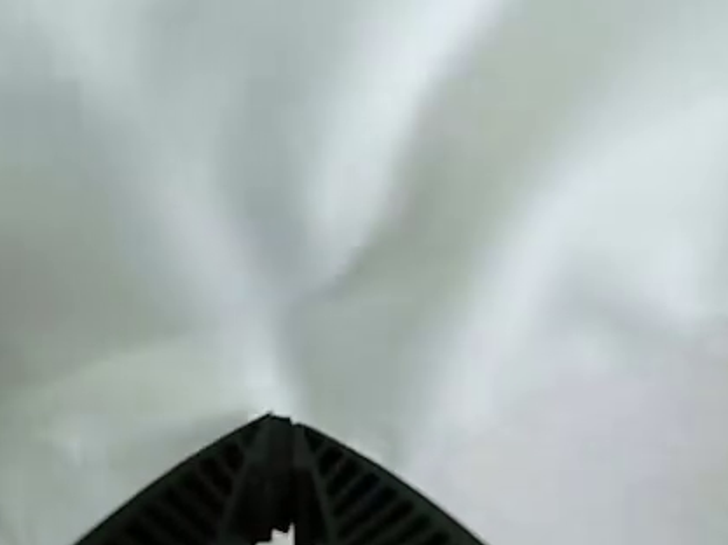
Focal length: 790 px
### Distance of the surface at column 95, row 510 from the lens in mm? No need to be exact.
157mm.

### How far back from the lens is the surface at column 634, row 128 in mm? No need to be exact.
127mm.

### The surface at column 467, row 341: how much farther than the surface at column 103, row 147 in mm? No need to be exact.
27mm.

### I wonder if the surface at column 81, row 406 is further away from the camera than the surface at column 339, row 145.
Yes.

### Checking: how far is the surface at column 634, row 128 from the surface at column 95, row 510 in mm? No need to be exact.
124mm.

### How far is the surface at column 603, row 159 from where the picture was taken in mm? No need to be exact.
129mm.

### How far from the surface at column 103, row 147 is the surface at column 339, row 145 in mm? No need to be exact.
36mm.

